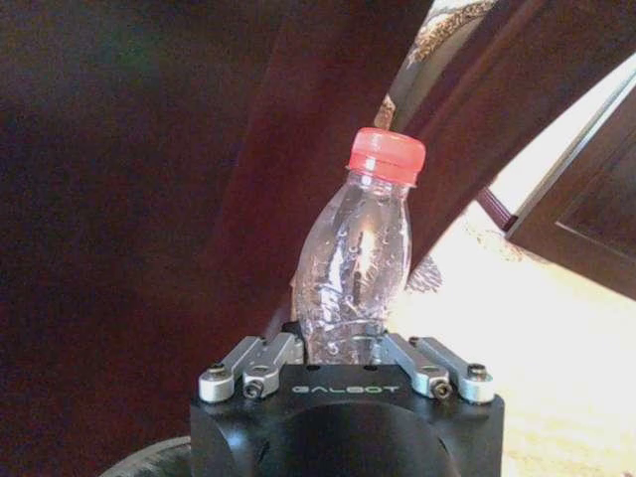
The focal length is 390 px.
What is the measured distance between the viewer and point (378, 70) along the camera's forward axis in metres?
0.582

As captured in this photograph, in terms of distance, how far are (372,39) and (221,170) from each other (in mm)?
312

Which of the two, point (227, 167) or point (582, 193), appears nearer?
point (227, 167)

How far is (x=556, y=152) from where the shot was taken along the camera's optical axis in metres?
1.723

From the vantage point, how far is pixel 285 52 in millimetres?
564

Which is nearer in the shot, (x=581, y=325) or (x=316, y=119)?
(x=316, y=119)

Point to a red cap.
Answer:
(387,155)

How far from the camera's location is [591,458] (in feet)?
2.953

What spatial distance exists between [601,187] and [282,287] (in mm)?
1646

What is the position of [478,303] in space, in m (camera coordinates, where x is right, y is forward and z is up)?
(0.550, 1.289, -0.209)

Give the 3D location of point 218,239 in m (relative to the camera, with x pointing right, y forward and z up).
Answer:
(-0.173, 0.708, 0.001)

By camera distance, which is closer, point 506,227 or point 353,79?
point 353,79

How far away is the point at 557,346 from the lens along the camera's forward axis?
1272 millimetres

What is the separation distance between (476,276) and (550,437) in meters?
0.629

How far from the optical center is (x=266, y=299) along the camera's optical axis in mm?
783

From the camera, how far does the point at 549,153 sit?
1765 mm

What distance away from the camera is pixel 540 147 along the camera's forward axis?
71.50 inches

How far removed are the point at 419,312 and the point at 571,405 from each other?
0.465 metres

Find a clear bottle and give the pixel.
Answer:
[355, 273]
